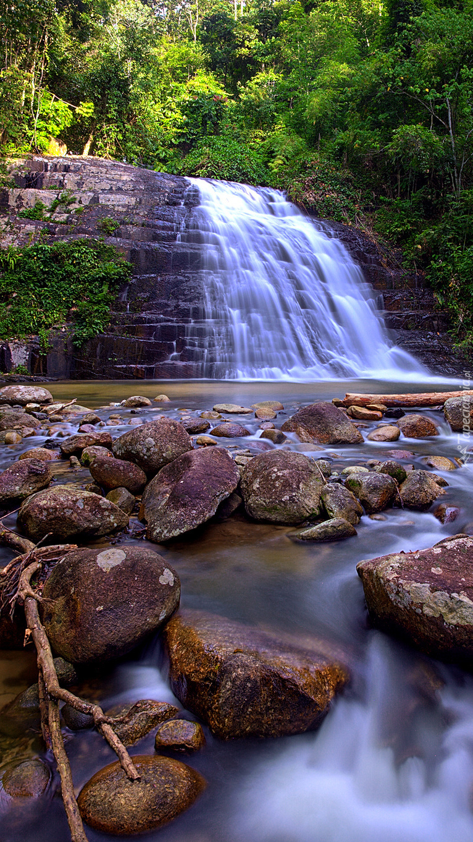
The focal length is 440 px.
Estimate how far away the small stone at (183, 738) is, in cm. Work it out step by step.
Edge pixels: (155, 736), (205, 741)
Real size ≈ 19.2 cm
Size in the image = √((205 - 155)² + (741 - 736)²) = 50 px
Depth = focal length × real size / size in the image = 440 × 19.2 / 50 = 169.0 cm
